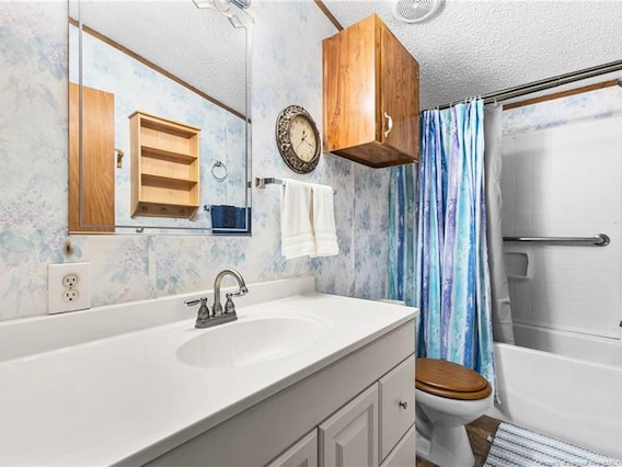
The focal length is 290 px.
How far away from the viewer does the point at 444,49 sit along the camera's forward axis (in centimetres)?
168

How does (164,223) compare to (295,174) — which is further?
(295,174)

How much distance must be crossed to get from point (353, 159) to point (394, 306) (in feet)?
2.98

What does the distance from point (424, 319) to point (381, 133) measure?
3.94ft

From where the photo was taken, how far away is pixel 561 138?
214cm

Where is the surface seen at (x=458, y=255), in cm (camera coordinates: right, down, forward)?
(85, 13, 171)

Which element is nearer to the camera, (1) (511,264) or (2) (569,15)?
(2) (569,15)

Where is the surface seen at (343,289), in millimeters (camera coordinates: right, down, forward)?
(177, 309, 1609)

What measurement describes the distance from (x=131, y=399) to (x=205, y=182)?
68 centimetres

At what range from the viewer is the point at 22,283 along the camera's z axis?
24.7 inches

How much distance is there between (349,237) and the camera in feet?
5.54

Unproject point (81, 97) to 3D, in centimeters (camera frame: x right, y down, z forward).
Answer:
(-56, -34, 71)

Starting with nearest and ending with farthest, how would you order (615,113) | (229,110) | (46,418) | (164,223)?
(46,418) → (164,223) → (229,110) → (615,113)

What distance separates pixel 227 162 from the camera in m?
1.04

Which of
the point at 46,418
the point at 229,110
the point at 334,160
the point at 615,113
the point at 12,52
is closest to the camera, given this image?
the point at 46,418

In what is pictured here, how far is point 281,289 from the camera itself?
3.95 ft

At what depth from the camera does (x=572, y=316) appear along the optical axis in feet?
6.83

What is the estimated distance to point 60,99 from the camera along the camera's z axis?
26.8 inches

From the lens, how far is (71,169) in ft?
2.29

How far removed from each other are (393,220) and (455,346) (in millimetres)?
860

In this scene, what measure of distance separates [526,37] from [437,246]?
3.94 ft

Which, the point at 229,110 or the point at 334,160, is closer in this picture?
the point at 229,110

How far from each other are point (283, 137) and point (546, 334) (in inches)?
90.4
